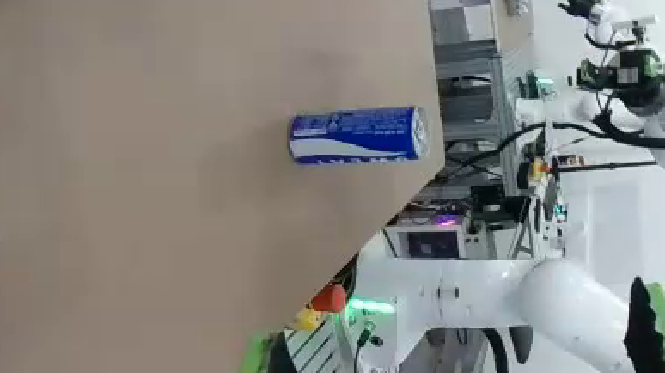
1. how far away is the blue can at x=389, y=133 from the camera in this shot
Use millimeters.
576 millimeters
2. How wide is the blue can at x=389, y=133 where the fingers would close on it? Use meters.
0.049 meters
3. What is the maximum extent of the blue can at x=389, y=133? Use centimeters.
13.7 centimeters
